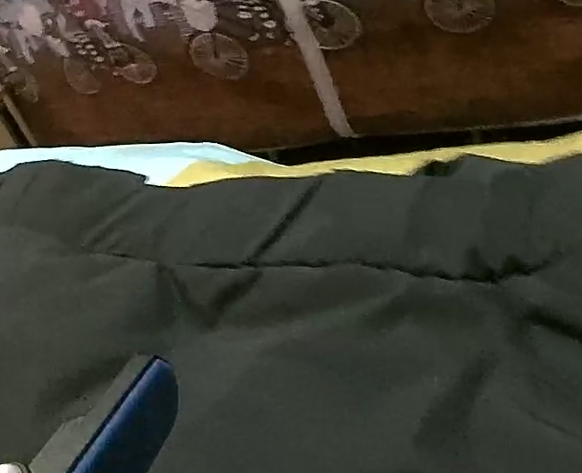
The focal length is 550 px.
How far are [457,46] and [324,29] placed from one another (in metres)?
0.190

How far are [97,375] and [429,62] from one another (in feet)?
2.263

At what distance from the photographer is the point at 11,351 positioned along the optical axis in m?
0.177

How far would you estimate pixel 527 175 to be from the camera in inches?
7.45

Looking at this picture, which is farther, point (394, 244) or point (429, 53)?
point (429, 53)

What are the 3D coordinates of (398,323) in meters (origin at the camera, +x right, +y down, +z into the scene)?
(0.032, 0.026, 0.162)

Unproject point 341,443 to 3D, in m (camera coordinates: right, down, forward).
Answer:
(0.011, 0.052, 0.131)

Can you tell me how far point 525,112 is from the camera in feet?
2.485

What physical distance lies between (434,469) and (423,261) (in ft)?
0.239

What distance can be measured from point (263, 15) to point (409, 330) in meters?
0.685

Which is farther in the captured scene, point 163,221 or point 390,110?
point 390,110

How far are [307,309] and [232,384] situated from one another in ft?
0.117

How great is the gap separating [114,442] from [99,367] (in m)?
0.085

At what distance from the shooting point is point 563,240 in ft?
0.556

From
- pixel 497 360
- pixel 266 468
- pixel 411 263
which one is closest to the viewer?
pixel 266 468

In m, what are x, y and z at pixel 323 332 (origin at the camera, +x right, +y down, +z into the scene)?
(0.009, 0.028, 0.161)

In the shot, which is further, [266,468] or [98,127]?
[98,127]

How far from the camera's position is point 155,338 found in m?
0.181

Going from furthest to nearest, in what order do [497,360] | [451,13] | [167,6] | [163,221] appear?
[167,6]
[451,13]
[163,221]
[497,360]

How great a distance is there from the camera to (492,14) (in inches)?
25.97

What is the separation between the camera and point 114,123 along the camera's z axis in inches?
40.82

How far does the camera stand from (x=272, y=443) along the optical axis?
134mm

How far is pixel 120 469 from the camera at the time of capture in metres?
0.094
